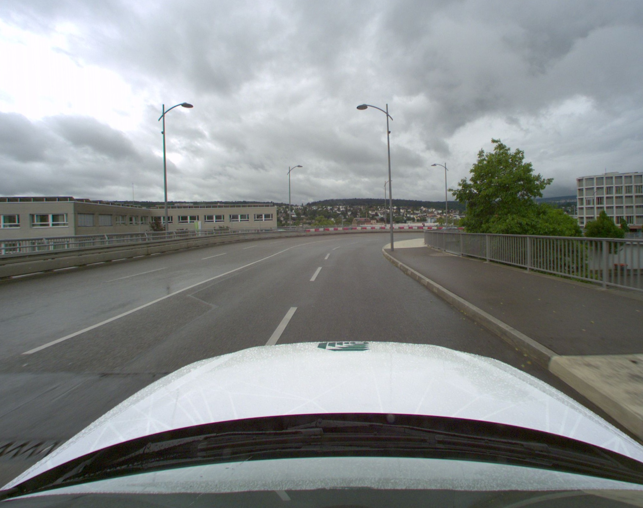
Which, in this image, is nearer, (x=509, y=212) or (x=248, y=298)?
(x=248, y=298)

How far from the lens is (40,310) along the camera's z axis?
6509 mm

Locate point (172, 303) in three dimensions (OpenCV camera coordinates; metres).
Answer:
(-2.97, 0.97, 6.61)

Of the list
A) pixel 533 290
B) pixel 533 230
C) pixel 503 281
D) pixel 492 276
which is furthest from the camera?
pixel 533 230

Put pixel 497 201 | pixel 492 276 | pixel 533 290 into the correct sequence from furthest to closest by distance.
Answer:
1. pixel 497 201
2. pixel 492 276
3. pixel 533 290

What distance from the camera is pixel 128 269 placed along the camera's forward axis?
12.1 m

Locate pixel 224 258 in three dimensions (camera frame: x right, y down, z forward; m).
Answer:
(-4.81, 0.17, 16.01)

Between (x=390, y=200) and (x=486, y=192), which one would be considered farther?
(x=390, y=200)

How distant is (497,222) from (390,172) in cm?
731

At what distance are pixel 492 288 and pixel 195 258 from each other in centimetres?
1369

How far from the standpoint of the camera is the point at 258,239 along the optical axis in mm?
31468

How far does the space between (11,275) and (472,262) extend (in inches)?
582

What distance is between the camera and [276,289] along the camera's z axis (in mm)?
7860

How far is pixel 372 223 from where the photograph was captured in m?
49.7

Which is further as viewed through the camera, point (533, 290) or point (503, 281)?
point (503, 281)

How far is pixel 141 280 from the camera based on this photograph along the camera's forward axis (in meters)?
9.53

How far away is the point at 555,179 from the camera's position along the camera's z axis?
38.3 ft

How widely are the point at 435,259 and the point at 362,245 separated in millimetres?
12983

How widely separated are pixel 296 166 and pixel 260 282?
30.7m

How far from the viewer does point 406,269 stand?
10656 millimetres

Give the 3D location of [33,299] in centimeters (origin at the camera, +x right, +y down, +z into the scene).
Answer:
(-642, 97, 754)

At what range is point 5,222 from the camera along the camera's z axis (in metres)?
40.0

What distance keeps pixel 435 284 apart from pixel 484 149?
331 inches
